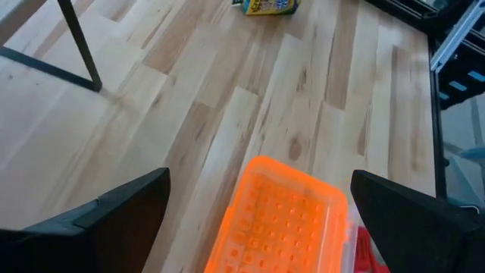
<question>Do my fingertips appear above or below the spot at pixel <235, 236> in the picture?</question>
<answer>Above</answer>
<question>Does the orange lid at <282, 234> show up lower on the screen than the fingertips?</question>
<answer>Yes</answer>
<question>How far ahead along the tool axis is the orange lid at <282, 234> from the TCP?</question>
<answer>Roughly 5 inches</answer>
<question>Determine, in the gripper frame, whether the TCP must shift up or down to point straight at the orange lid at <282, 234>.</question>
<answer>Down</answer>
